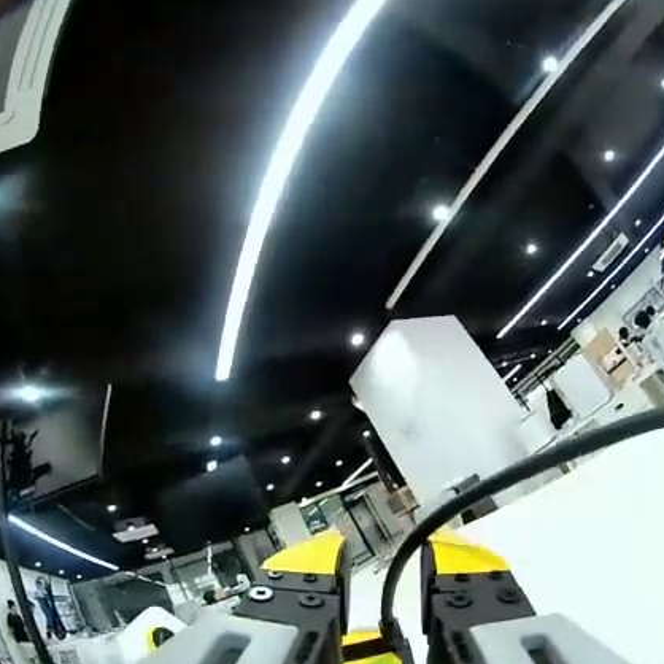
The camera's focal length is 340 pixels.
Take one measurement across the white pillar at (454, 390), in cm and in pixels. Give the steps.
Real size ≈ 143.4 cm
Edge pixels: (380, 435), (495, 367)
Size in pixels = sqrt((495 - 380)^2 + (435 - 367)^2) = 134 px
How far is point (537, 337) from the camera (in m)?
5.307
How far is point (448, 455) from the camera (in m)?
2.897
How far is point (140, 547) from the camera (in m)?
3.969
